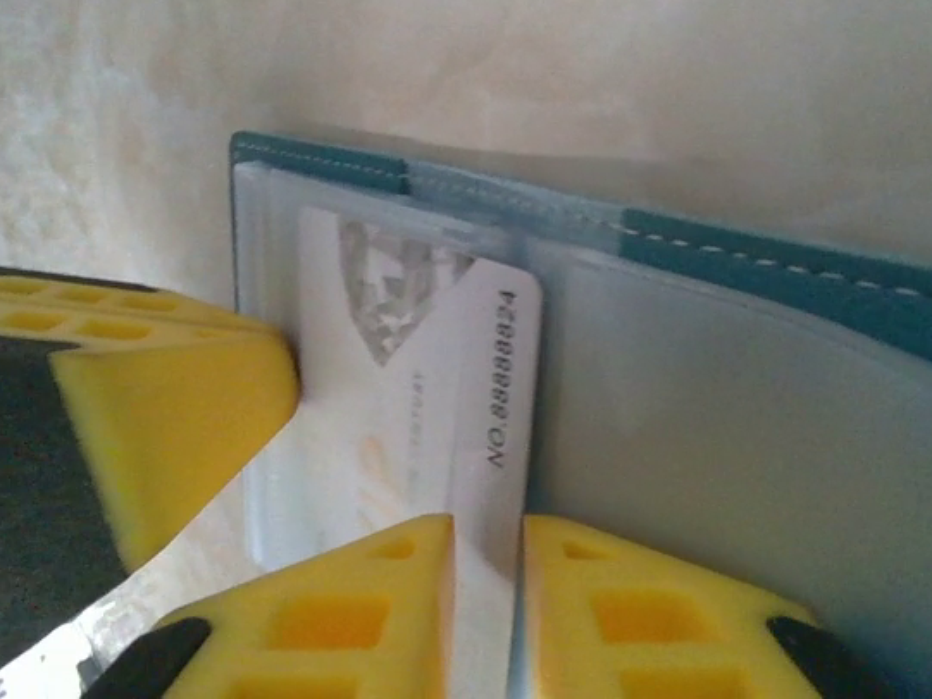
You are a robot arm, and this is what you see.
Robot, how far forward along the gripper's pointing direction is the white credit card at (440, 372) from your fingertips? Measure in cm. No need to be exact. Answer in a sentence.
Looking down the gripper's axis, the fingertips are behind the white credit card at (440, 372) by 2 centimetres.
Are you pointing at the white credit card at (440, 372) closely enough that the miss is under 0.7 centimetres? (Y/N)
N.
